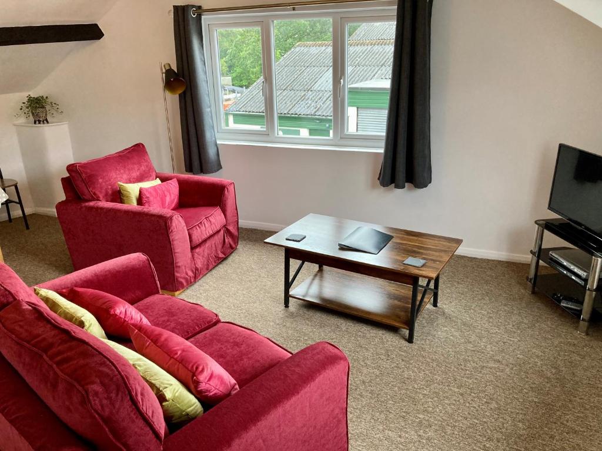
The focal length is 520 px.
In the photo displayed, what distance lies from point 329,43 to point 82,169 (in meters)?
2.19

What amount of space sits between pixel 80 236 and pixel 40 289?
6.13ft

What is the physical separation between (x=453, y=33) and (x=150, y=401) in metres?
3.39

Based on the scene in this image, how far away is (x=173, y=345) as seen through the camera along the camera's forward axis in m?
1.78

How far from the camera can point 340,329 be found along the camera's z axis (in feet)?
10.4

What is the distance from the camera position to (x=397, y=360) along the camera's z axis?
9.41ft

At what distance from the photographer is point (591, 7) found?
312cm

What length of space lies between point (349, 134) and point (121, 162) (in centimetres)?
187

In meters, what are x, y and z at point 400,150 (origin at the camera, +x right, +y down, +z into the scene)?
(0.76, -0.57, 3.96)

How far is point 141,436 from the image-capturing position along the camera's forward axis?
1348mm

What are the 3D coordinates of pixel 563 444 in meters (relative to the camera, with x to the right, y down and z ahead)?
(1.16, 0.97, 2.28)

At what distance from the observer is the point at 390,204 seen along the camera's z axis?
4336 mm

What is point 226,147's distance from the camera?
4777 millimetres

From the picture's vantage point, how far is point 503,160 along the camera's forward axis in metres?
3.90

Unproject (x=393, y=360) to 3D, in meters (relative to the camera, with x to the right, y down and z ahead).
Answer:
(0.51, 0.75, 2.87)

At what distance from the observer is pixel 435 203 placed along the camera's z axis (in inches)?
165

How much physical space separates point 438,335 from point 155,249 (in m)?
1.92

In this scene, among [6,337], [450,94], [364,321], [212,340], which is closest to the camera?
[6,337]

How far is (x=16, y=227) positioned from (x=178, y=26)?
8.29 feet

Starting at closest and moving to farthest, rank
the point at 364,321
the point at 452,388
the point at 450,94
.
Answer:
the point at 452,388 → the point at 364,321 → the point at 450,94

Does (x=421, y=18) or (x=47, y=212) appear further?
(x=47, y=212)

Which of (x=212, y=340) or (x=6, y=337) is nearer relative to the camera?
(x=6, y=337)
